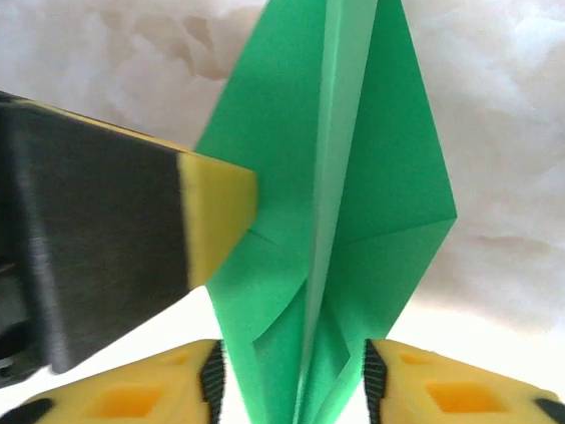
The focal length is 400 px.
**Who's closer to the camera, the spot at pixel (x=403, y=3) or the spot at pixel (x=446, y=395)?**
spot at pixel (x=446, y=395)

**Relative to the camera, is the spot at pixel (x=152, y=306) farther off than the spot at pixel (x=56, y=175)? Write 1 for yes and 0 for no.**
1

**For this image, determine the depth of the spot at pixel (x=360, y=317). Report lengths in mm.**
128

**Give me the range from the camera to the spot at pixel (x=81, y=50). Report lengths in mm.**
156

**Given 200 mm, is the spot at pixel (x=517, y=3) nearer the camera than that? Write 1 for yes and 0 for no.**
1

